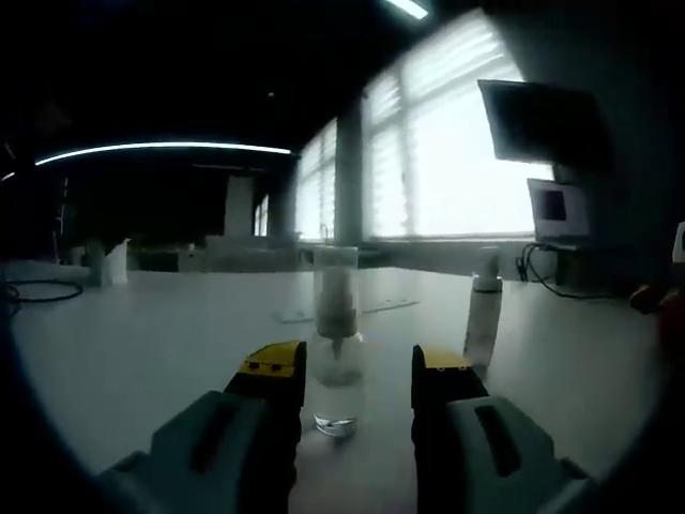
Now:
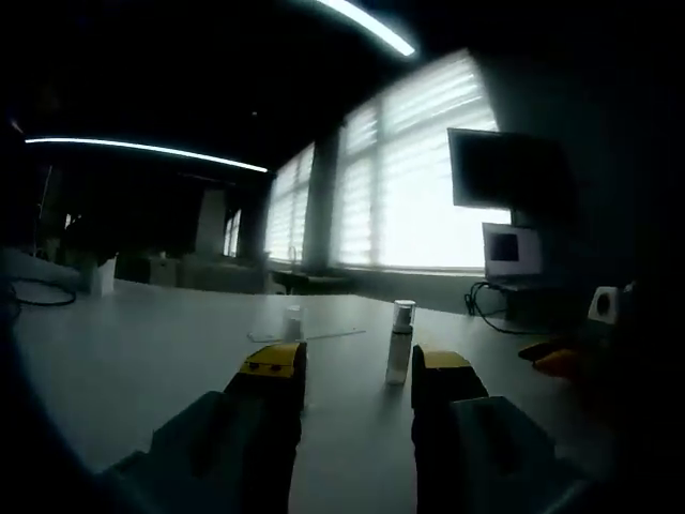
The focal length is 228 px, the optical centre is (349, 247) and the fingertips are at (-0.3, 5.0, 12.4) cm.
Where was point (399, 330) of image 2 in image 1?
[486, 287]
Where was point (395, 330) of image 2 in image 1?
[479, 288]
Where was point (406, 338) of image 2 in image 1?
[491, 296]
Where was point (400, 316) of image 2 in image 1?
[487, 267]
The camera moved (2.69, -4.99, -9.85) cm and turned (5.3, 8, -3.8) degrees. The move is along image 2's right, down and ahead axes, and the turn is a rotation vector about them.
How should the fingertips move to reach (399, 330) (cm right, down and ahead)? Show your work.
Match in image 1: (486, 287)
Lens distortion: too large to triangulate
Estimated depth ≈ 28.3 cm
Right of the camera ≈ 6.7 cm
Down from the camera ≈ 11.0 cm
From the fingertips = (right, down, depth) - fingertips = (6.7, 11.0, 28.3) - (-0.3, 5.0, 12.4) = (7.0, 6.0, 15.9) cm
Between the fingers? no
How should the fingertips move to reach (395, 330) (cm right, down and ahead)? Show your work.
Match in image 1: (479, 288)
Lens distortion: too large to triangulate
Estimated depth ≈ 28.6 cm
Right of the camera ≈ 6.1 cm
Down from the camera ≈ 11.1 cm
From the fingertips = (right, down, depth) - fingertips = (6.1, 11.1, 28.6) - (-0.3, 5.0, 12.4) = (6.4, 6.1, 16.2) cm
Between the fingers? no
